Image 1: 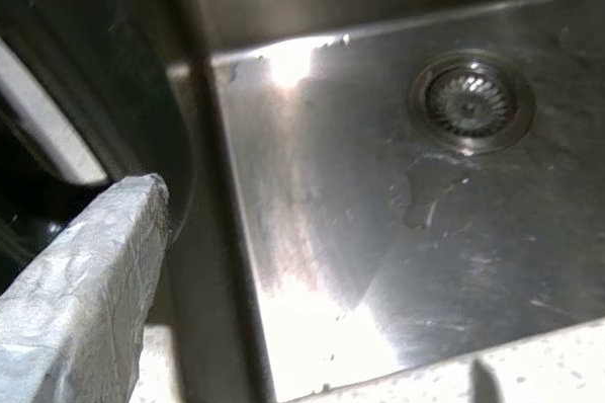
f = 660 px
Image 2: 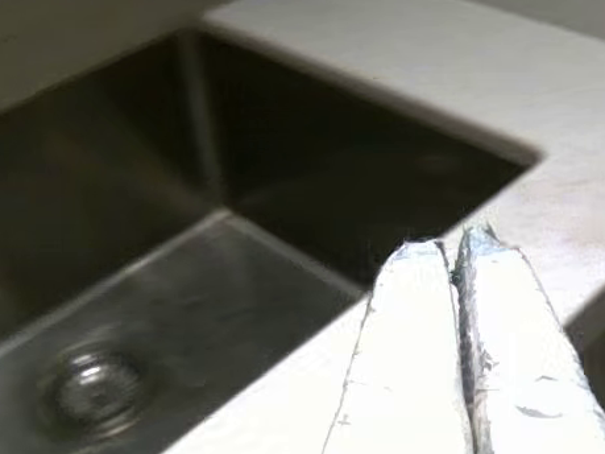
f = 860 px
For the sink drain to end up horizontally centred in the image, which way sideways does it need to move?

right

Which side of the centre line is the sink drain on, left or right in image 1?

right

